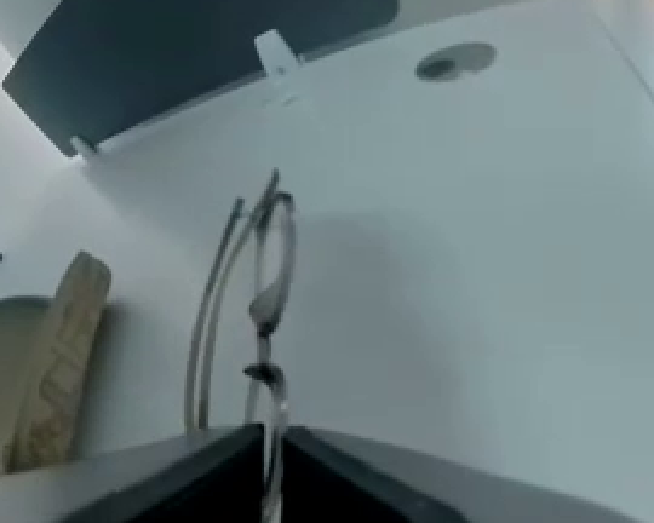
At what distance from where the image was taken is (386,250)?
0.181 metres

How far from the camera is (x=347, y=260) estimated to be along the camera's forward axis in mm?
187

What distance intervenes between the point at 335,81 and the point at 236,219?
0.190 metres

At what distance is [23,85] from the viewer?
52.7 centimetres

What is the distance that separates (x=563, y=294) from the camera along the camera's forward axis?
0.131m

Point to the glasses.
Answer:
(260, 257)

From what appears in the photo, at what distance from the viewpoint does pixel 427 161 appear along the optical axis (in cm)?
21.1

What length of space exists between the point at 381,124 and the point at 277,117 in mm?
131

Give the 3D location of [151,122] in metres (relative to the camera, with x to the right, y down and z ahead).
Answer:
(-0.295, -0.238, 0.551)

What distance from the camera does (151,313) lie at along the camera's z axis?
0.745 feet

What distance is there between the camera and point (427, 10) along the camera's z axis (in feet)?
1.204

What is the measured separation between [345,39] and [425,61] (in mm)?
131

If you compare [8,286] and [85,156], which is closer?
[8,286]

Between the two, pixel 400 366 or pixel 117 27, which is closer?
pixel 400 366

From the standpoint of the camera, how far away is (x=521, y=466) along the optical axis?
4.03 inches

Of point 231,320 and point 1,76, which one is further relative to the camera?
point 1,76

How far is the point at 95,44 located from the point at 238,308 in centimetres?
51.7

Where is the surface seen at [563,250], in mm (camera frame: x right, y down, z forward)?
(98, -4, 141)
